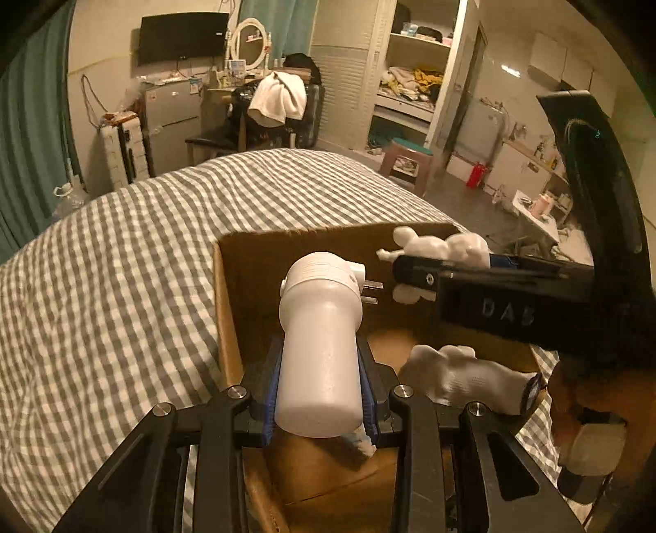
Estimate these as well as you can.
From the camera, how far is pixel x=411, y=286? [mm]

Estimated at 154mm.

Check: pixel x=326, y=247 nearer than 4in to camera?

No.

